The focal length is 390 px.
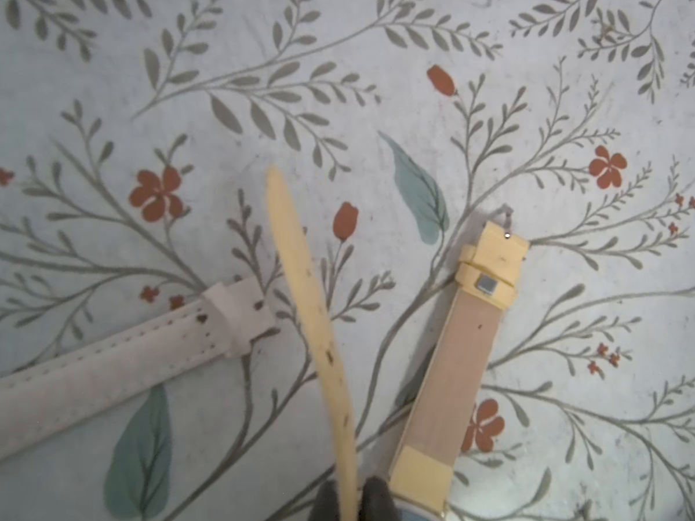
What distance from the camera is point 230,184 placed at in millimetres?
99

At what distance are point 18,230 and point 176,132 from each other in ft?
0.129

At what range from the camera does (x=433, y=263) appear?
11.0cm

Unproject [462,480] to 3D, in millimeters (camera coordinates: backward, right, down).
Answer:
(-110, 34, 61)

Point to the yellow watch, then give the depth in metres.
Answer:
(454, 356), 0.105 metres

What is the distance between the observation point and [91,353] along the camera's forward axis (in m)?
0.089

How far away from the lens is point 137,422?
0.296ft

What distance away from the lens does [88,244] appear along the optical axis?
9.2 cm

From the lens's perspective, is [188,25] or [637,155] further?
[637,155]

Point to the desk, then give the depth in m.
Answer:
[677,115], 0.137 m

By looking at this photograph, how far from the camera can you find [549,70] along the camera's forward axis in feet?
0.410

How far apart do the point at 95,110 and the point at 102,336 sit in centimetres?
4.9

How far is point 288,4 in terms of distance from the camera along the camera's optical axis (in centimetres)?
10.6

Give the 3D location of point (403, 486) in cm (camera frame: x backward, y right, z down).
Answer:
(-10.0, 1.5, 5.6)

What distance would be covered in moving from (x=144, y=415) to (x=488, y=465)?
0.095m

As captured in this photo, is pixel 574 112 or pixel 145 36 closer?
pixel 145 36

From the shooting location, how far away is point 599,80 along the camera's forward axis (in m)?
0.129

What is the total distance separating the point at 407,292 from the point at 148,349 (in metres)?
0.066
